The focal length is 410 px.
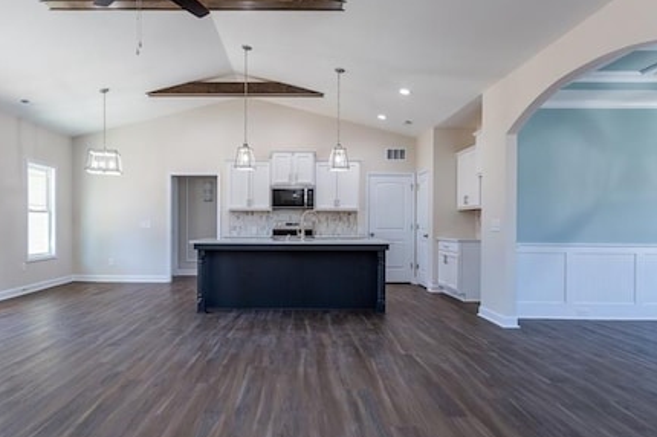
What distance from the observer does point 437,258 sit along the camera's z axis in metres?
7.12

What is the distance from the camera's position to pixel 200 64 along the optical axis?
236 inches

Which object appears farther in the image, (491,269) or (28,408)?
(491,269)

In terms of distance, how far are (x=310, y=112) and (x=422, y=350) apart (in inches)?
212

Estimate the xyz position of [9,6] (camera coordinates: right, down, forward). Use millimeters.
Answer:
(-2919, -1933, 3509)

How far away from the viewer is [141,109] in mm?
7064

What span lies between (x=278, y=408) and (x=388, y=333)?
206cm

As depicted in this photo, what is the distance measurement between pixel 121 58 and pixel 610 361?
6126 millimetres

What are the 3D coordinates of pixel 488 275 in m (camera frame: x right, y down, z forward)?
(1.88, 0.69, 5.11)

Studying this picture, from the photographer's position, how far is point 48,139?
6801 millimetres

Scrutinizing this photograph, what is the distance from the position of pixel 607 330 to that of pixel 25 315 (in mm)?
6718

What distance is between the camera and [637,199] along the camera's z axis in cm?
520

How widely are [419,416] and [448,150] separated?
5408 mm

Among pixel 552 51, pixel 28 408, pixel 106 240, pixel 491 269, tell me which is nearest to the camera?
pixel 28 408

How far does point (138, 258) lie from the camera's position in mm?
7594

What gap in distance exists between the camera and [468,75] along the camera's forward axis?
490cm

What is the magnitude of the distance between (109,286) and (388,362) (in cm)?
572

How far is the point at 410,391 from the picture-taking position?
9.37 feet

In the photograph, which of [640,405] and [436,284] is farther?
[436,284]

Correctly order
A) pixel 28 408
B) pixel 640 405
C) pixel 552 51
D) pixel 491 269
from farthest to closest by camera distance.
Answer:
pixel 491 269, pixel 552 51, pixel 640 405, pixel 28 408

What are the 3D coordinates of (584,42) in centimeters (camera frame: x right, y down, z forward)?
(203, -141, 351)

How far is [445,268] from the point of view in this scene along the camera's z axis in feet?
22.4

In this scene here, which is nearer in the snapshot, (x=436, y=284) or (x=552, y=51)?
(x=552, y=51)
